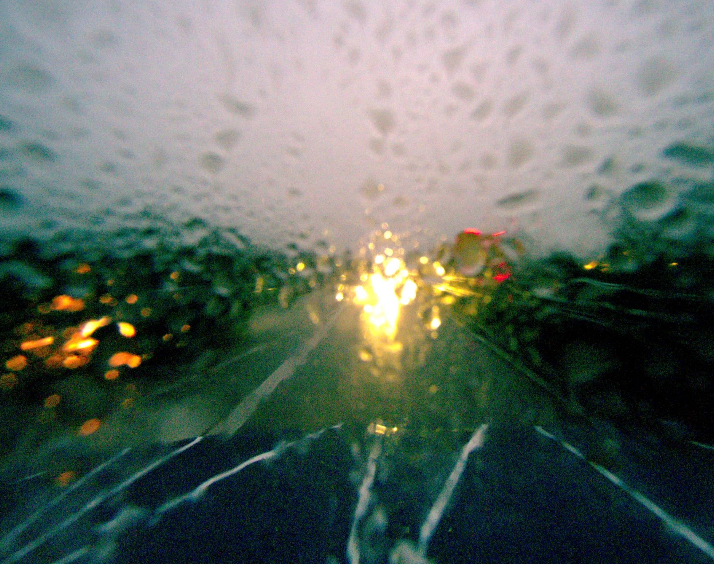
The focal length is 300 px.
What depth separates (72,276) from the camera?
513 inches

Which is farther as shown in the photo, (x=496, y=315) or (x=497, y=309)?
(x=496, y=315)

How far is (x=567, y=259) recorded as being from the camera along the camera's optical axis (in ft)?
99.3

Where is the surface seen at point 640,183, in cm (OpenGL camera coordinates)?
(3888, 1351, -3797)

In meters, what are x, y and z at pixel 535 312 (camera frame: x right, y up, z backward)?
(3.76, -0.63, -6.09)

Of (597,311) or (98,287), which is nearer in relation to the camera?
(597,311)

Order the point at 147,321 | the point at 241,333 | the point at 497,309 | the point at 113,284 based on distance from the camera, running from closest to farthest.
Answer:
the point at 147,321 → the point at 497,309 → the point at 241,333 → the point at 113,284

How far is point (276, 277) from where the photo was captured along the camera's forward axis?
2821cm

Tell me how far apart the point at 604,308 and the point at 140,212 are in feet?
257

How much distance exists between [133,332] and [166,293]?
11.1 meters

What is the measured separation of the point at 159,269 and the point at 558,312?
16.9 metres

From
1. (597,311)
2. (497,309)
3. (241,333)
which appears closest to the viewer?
(597,311)

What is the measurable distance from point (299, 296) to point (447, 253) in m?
14.1

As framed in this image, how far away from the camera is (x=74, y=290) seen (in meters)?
12.1

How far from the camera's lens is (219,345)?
771cm

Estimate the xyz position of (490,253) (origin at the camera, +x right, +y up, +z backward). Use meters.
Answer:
(8.64, 1.87, -18.80)

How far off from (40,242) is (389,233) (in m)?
13.7

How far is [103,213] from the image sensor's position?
51.5 feet

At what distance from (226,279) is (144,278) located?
260 inches

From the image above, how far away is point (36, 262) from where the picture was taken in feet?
36.1

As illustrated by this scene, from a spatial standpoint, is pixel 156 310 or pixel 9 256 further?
pixel 9 256

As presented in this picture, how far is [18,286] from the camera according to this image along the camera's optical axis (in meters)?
10.5

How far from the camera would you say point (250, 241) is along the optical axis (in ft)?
231
